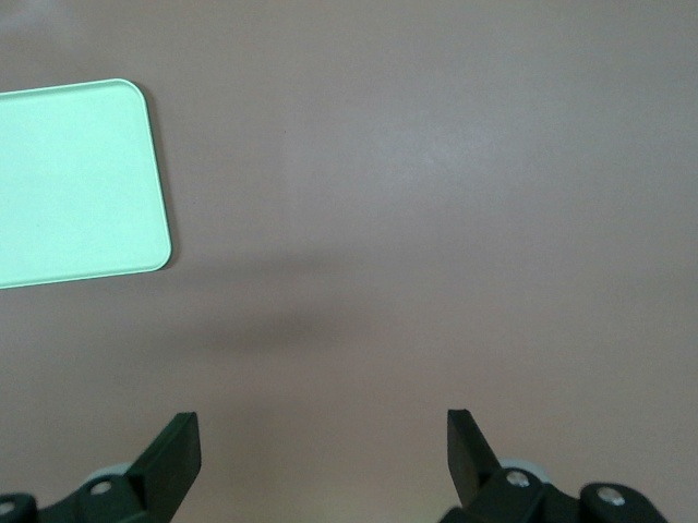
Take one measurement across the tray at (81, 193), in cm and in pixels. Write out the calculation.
Actual span ≈ 26.6 cm
Edge pixels: (64, 86), (86, 277)
Span in the image = √((86 - 64)² + (277 - 86)²) = 192 px
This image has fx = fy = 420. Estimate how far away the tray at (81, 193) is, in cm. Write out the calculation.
Distance = focal length × actual span / span in the image = 420 × 26.6 / 192 = 58.2 cm
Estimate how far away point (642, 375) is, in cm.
61.8
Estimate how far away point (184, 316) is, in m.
0.62
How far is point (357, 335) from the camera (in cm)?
62.0
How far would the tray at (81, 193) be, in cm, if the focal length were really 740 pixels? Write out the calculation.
Distance = focal length × actual span / span in the image = 740 × 26.6 / 192 = 102.5 cm
